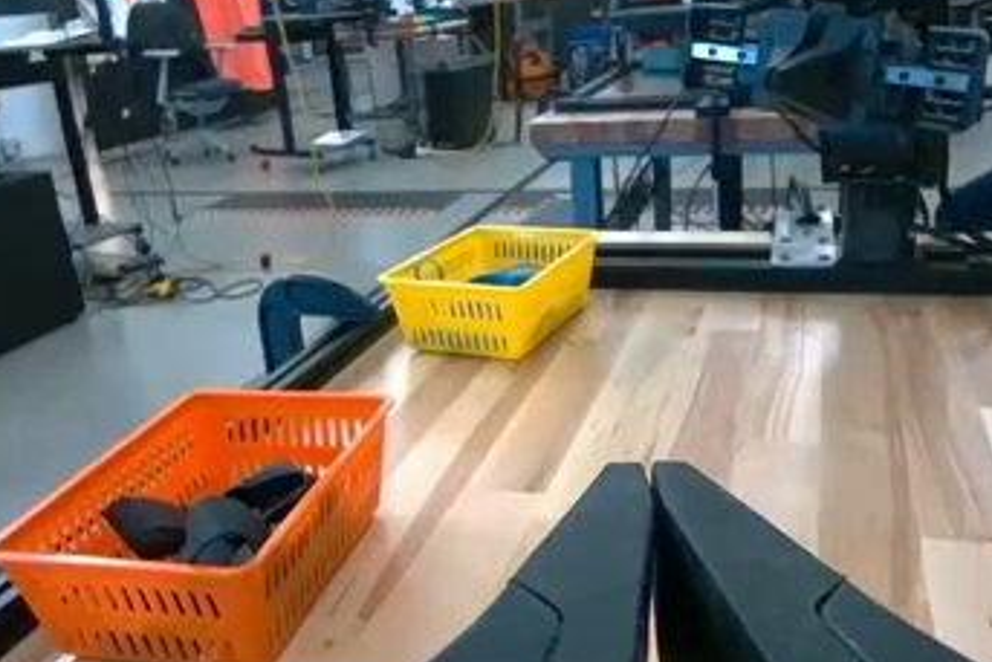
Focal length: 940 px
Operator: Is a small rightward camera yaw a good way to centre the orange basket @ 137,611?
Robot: No.
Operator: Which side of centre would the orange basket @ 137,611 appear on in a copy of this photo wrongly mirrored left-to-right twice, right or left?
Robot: Left.
